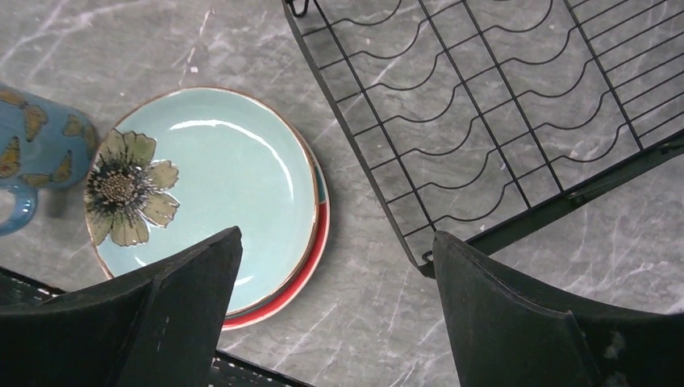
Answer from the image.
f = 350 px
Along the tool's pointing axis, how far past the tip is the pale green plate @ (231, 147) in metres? Estimated 0.149 metres.
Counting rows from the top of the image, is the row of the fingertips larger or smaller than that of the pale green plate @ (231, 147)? The row number is larger for the fingertips.
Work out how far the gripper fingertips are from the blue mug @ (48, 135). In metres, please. That's about 0.287 metres.
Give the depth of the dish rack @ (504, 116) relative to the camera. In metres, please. The camera is 0.359 metres from the dish rack @ (504, 116).
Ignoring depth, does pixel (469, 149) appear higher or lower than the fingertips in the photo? In the photo, pixel (469, 149) appears higher than the fingertips.
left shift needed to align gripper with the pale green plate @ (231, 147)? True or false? true
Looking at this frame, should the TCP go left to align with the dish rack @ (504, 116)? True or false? false
